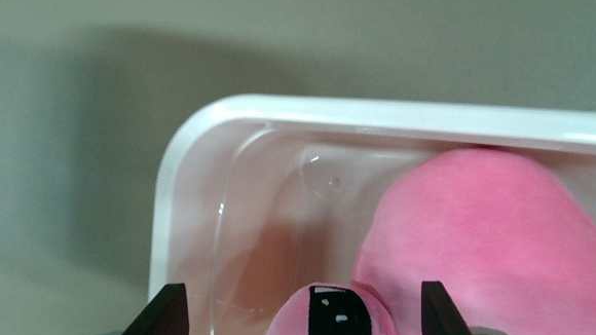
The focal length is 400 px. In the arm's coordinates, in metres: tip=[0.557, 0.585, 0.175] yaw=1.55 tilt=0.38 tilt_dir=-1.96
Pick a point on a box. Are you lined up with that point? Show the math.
Box: at (272, 183)
Spot straight below the gripper: (315, 280)
Error right in the image: about -0.087 m
Error up in the image: about 0.032 m
Image right, in the arm's axes = (cos(yaw), sin(yaw)) = (cos(1.55), sin(1.55)) = (0.021, 1.000)
Image up, in the arm's axes = (-sin(yaw), cos(yaw)) = (-1.000, 0.021)
Move = error right * image right + error up * image up = -0.087 * (0.021, 1.000) + 0.032 * (-1.000, 0.021) = (-0.034, -0.086) m
New position = tip + move = (0.557, 0.585) + (-0.034, -0.086) = (0.523, 0.499) m
Length of the move = sqrt((-0.034)^2 + (-0.086)^2) = 0.092 m
Lined up (within 0.02 m)? 0.092 >= 0.02, so no
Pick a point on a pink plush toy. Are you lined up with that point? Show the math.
Pink plush toy: at (483, 222)
Spot straight below the gripper: (315, 280)
Error right in the image: about 0.071 m
Error up in the image: about 0.020 m
Image right, in the arm's axes = (cos(yaw), sin(yaw)) = (cos(1.55), sin(1.55)) = (0.021, 1.000)
Image up, in the arm's axes = (-sin(yaw), cos(yaw)) = (-1.000, 0.021)
Move = error right * image right + error up * image up = 0.071 * (0.021, 1.000) + 0.020 * (-1.000, 0.021) = (-0.019, 0.071) m
New position = tip + move = (0.557, 0.585) + (-0.019, 0.071) = (0.538, 0.656) m
Length of the move = sqrt((-0.019)^2 + 0.071^2) = 0.073 m
Lined up (within 0.02 m)? 0.073 >= 0.02, so no
